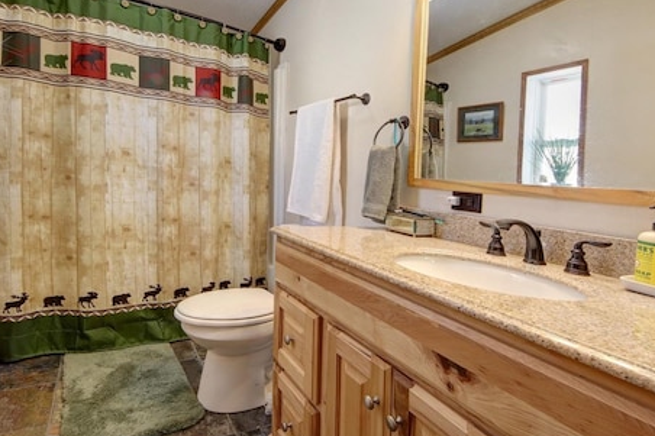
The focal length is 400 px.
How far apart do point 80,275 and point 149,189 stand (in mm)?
619

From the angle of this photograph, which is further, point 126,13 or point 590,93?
point 126,13

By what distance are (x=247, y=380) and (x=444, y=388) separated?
125cm

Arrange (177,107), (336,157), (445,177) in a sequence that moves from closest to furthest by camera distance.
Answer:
1. (445,177)
2. (336,157)
3. (177,107)

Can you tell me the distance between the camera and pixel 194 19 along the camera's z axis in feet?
7.93

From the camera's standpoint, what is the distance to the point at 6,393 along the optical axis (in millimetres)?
1671

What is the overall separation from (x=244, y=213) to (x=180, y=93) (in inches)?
32.7

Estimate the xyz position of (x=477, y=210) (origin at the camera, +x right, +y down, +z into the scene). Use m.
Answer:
(0.47, -0.02, 1.33)

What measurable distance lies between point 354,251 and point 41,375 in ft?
5.98

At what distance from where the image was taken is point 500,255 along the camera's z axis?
116 centimetres

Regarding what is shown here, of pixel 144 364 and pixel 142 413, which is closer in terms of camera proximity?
pixel 142 413

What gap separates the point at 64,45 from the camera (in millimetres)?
2045

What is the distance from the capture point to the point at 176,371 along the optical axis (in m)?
2.01

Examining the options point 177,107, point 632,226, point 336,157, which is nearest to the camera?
point 632,226

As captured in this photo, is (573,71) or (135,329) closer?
(573,71)

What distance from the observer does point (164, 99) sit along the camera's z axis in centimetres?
232

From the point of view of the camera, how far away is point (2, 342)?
6.29 ft

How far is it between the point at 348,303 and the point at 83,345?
6.25ft

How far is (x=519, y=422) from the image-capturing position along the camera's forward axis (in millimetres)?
582

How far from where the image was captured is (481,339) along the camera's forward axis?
645 millimetres

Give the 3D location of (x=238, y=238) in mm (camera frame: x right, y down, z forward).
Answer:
(-602, 138, 2624)

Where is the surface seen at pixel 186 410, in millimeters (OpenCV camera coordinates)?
(-618, 839, 1668)

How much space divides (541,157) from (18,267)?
2.36m
